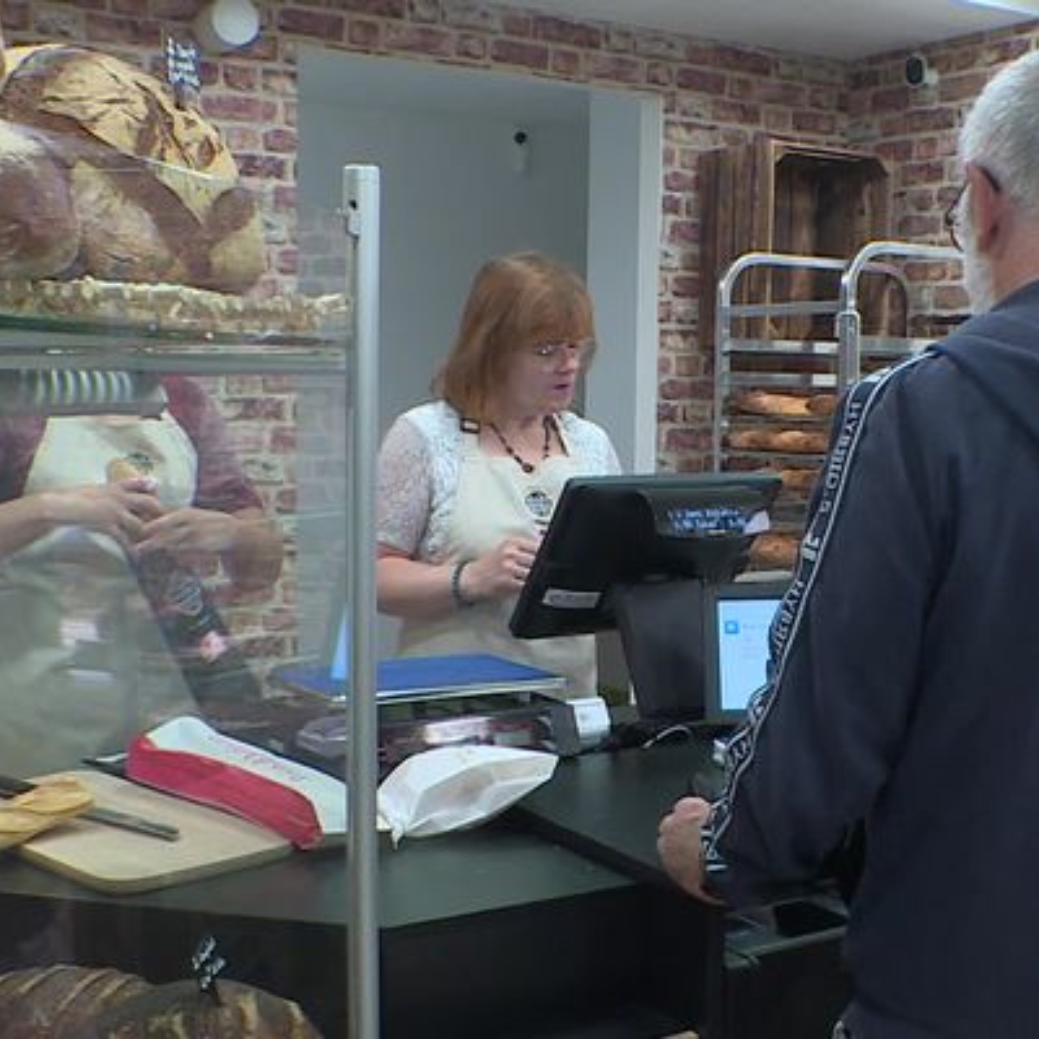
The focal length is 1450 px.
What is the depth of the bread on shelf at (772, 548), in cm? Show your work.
Opposite edges: (749, 551), (798, 551)
Real size ≈ 15.0 cm
Apparent size = 798 − 749 = 49 px
Distance = focal length × real size / apparent size = 1450 × 15.0 / 49 = 443.9 cm
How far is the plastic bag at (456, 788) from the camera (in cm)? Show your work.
Opposite edges: (376, 804), (557, 763)
Real size ≈ 21.4 cm
Apparent size = √((557 − 376)² + (804 − 763)²) = 186 px
Distance = focal length × real size / apparent size = 1450 × 21.4 / 186 = 166.8 cm
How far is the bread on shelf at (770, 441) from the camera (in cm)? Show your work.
Opposite edges: (726, 440), (827, 442)
Real size ≈ 31.0 cm
Apparent size = √((827 − 726)² + (442 − 440)²) = 101 px
Distance = focal length × real size / apparent size = 1450 × 31.0 / 101 = 445.0 cm
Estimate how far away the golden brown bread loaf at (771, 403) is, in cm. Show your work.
Opposite edges: (731, 401), (810, 411)
Real size ≈ 24.8 cm
Apparent size = √((810 − 731)² + (411 − 401)²) = 80 px
Distance = focal length × real size / apparent size = 1450 × 24.8 / 80 = 449.5 cm
